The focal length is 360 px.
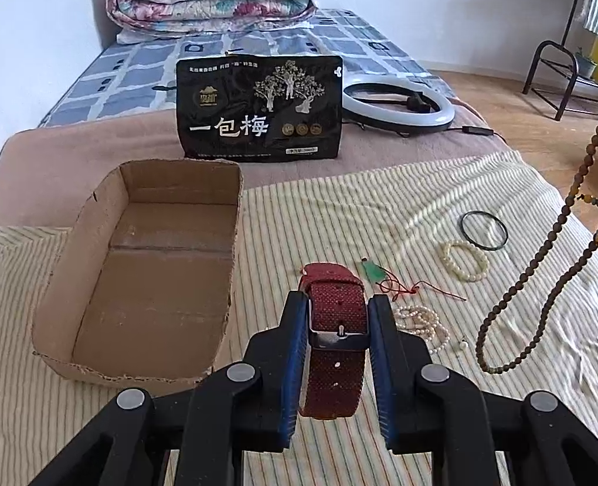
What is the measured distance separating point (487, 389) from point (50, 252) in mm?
505

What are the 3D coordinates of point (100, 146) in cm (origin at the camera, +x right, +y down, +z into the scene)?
(-34.1, -15.3, 53.3)

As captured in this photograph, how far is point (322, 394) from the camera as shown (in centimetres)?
11.7

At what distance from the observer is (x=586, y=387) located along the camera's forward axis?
0.276 metres

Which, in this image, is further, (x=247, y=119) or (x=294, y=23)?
(x=294, y=23)

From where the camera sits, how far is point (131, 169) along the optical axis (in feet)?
1.336

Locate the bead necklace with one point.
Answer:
(553, 235)

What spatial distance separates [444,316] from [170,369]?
0.892ft

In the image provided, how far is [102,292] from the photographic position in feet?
1.126

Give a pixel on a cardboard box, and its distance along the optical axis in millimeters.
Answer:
[170,194], 432 millimeters

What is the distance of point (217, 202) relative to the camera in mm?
436

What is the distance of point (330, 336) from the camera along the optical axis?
10.9 cm

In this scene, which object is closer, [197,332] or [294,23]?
[197,332]

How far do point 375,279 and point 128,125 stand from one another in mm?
504

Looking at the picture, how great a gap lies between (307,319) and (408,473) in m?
0.230

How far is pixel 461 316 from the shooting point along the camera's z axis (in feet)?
1.143

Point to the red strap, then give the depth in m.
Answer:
(337, 312), 0.113 m

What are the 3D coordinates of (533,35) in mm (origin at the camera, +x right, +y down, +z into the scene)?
(1426, -1262, 1604)

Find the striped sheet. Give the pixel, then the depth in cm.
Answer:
(334,206), 45.1 cm

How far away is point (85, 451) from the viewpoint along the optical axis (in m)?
0.052
